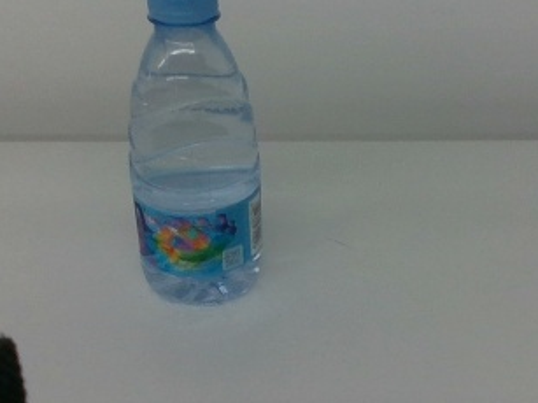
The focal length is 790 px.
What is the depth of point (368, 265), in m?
0.462
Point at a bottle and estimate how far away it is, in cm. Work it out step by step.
Position in the image: (191, 128)
Edges: (130, 142), (255, 137)
Apparent span = √((255 - 130)² + (142 - 137)²) = 125 px
True span ≈ 5.9 cm
Depth = focal length · true span / apparent span = 790 · 5.9 / 125 = 37.3 cm
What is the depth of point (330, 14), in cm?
59.8
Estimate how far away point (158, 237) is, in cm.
37.9
